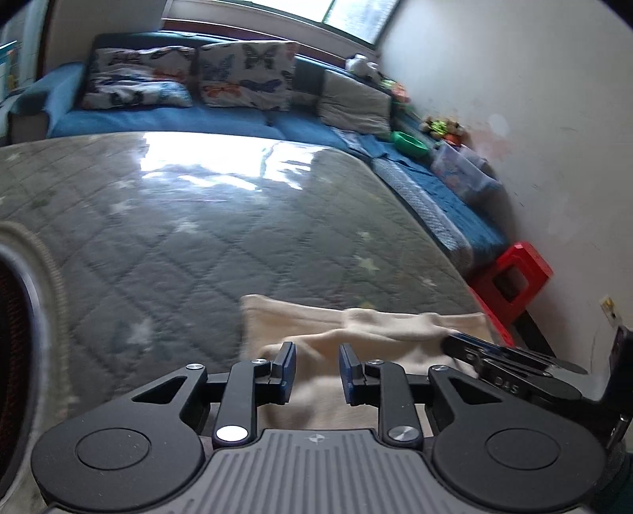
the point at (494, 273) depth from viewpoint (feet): 4.8
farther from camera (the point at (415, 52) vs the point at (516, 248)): point at (415, 52)
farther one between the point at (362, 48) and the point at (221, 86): point at (362, 48)
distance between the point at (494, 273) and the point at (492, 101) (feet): 4.1
